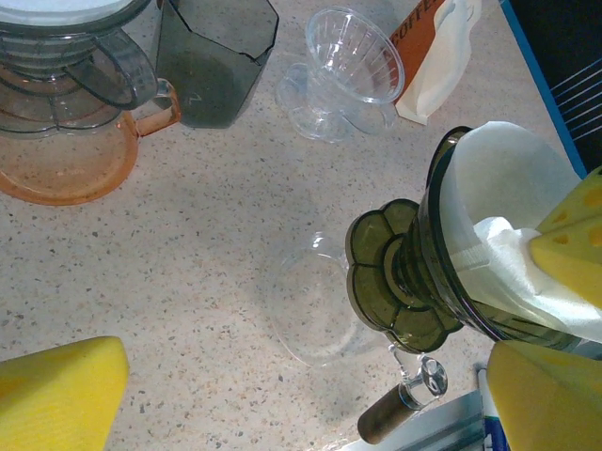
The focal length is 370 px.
Determine the left-right offset of the green dripper near (414, 281) from the fingertips.
(a) 6 cm right
(b) 6 cm left
(a) 6 cm right
would 5 cm of forward travel leave the gripper short of the green dripper near (414, 281)
(a) No
(b) Yes
(b) Yes
